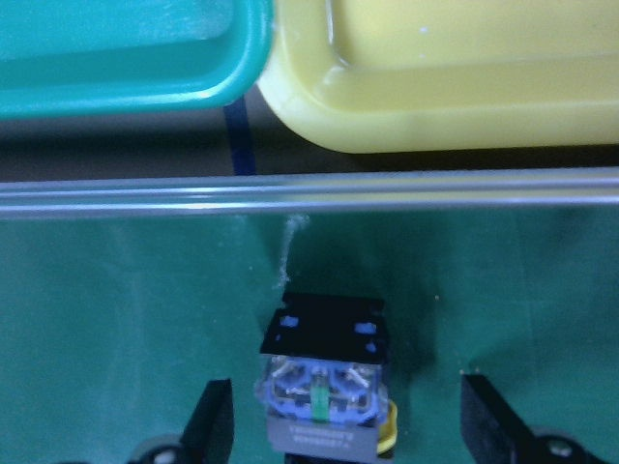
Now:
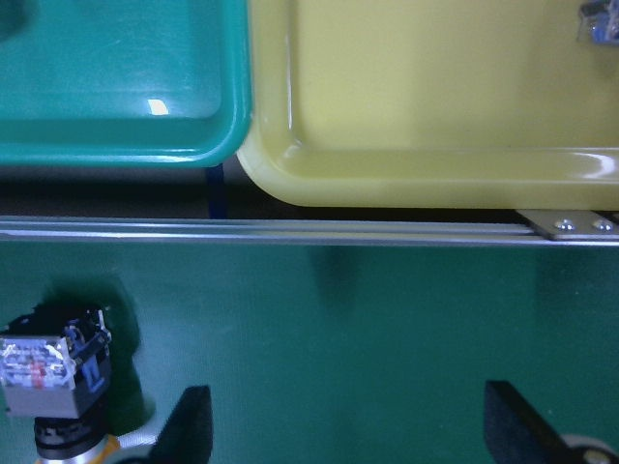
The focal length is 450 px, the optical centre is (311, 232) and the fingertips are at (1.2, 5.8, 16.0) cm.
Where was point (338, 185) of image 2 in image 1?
[400, 119]
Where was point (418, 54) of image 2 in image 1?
out of view
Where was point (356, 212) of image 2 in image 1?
[426, 157]
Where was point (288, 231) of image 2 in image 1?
[329, 193]
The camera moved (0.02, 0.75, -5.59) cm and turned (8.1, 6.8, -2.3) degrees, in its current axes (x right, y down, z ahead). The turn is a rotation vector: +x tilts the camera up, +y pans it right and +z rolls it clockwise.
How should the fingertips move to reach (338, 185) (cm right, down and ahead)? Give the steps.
Match in image 1: (400, 119)
Lens distortion: small
With the camera's turn undone = (400, 119) rotated by (-8.1, -6.8, 2.3) degrees = (347, 188)
Shift in x = 347 - 338 = 9 px, too small to triangulate
Depth ≈ 21.0 cm
Right of the camera = (x - centre x) × depth / focal length = (338 - 311) × 21.0 / 450 = 1.3 cm
Down from the camera = (y - centre y) × depth / focal length = (185 - 232) × 21.0 / 450 = -2.2 cm
From the fingertips = (right, down, depth) - fingertips = (1.3, -2.2, 21.0) - (1.2, 5.8, 16.0) = (0.1, -8.0, 5.0) cm
Between the fingers? no
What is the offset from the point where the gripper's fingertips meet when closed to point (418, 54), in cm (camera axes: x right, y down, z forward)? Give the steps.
Match in image 1: out of view, so can't triangulate
Depth ≈ 21.5 cm
Right of the camera = (x - centre x) × depth / focal length = (418 - 311) × 21.5 / 450 = 5.1 cm
Down from the camera = (y - centre y) × depth / focal length = (54 - 232) × 21.5 / 450 = -8.5 cm
From the fingertips = (right, down, depth) - fingertips = (5.1, -8.5, 21.5) - (1.2, 5.8, 16.0) = (3.9, -14.3, 5.5) cm
Between the fingers? no
